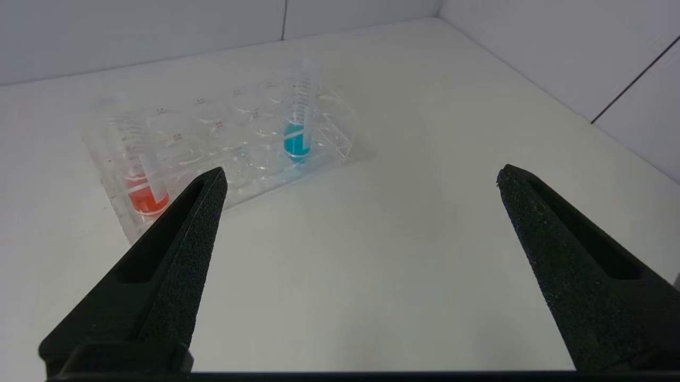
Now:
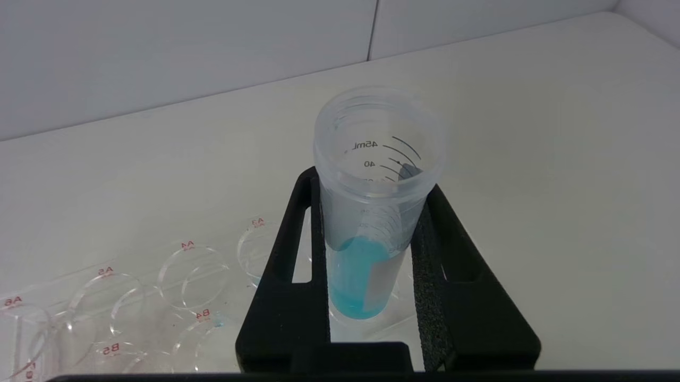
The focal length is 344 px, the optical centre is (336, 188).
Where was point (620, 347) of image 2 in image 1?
[435, 175]
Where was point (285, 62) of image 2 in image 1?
[223, 38]
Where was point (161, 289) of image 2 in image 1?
[170, 165]
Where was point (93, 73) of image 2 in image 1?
[89, 36]
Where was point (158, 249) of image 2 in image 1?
[160, 146]
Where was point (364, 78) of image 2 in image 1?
[279, 51]
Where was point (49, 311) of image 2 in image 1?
[95, 180]
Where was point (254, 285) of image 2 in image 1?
[230, 160]
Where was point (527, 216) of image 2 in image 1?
[387, 122]
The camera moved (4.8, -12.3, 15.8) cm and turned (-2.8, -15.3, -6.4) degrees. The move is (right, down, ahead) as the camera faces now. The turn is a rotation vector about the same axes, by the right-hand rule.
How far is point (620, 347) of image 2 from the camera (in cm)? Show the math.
Match in image 1: (435, 175)
Lens distortion: small
Without the rotation = (435, 175) rotated by (2.8, 15.3, 6.4) degrees = (548, 174)
Parallax in y = 174 - 347 = -173 px
Pixels from centre = 174 - 188 = -14 px
Depth = (focal length · move down - pixels from centre · move ahead) / parallax = (344 · (-12.3) - (-14) · 15.8) / (-173) = (-4231.2 - (-221.2)) / (-173) = -4010 / (-173) = 23.2 cm
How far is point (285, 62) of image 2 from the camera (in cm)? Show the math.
Match in image 1: (223, 38)
Lens distortion: small
Without the rotation = (223, 38) rotated by (2.8, 15.3, 6.4) degrees = (335, 18)
Parallax in x = 335 - 285 = 50 px
Pixels from centre = 335 - 336 = -1 px
Depth = (focal length · move right - pixels from centre · move ahead) / parallax = (344 · 4.8 - (-1) · 15.8) / 50 = (1651.2 - (-15.8)) / 50 = 1667 / 50 = 33.3 cm
